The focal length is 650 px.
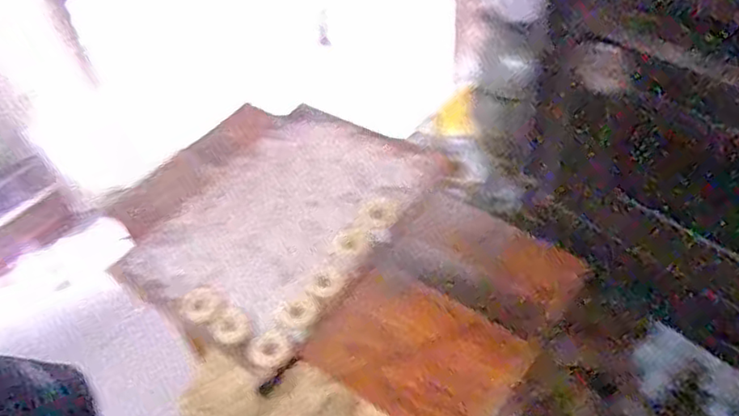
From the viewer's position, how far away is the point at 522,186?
1322 millimetres

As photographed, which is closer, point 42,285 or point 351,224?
point 351,224

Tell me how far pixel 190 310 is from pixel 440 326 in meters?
0.46

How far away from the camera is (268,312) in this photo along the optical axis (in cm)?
119.6

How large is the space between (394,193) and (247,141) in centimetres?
35.2

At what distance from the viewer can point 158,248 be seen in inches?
51.37

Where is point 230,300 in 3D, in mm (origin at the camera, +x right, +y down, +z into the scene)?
(-260, 173, 1217)

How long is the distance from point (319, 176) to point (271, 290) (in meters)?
0.28

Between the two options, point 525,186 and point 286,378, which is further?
point 286,378

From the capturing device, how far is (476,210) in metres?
1.36

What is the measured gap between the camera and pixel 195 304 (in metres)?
1.20

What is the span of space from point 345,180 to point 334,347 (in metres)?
0.36

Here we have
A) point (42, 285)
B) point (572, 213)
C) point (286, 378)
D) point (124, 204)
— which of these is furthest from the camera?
point (42, 285)

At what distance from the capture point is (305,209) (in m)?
1.32

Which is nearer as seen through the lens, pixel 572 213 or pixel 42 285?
pixel 572 213

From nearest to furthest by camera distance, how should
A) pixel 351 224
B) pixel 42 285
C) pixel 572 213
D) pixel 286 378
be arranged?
pixel 572 213 < pixel 351 224 < pixel 286 378 < pixel 42 285

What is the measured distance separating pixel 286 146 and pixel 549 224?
581mm

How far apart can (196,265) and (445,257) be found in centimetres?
49.0

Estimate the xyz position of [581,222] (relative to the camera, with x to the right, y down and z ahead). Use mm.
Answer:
(370, 25, 1134)

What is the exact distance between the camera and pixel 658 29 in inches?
36.43

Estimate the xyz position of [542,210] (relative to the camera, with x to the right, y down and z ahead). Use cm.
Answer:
(32.6, 0.4, 122.3)

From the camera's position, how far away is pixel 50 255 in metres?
2.01

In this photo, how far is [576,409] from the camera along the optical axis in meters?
1.52
